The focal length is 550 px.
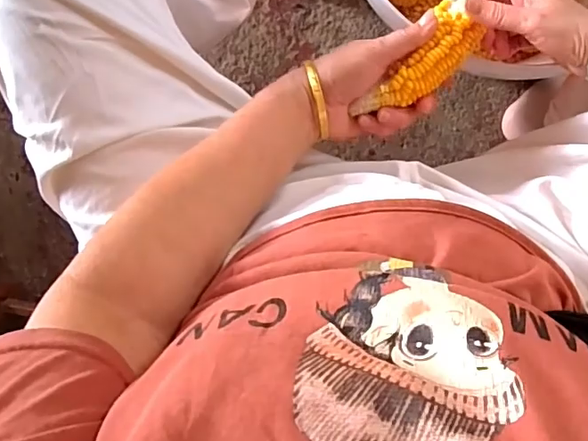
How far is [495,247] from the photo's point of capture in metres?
0.32

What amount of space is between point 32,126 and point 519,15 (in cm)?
38.5

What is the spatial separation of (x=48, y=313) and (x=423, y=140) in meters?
0.64

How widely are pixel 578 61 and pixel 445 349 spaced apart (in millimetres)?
262

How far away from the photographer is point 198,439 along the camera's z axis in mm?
176

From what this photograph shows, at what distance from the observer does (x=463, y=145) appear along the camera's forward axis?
79.5cm

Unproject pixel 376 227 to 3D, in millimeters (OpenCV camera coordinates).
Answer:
(48, 4, 319)

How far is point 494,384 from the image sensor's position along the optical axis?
0.20m

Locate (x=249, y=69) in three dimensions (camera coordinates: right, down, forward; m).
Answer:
(-0.074, -0.236, 0.837)

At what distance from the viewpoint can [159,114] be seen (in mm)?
410

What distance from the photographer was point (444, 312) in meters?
0.23

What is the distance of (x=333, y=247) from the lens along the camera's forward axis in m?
0.31

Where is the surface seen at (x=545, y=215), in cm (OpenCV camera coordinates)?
(19.0, -0.6, 38.6)

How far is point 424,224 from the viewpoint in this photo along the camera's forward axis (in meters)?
0.32

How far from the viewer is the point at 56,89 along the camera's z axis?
1.303ft
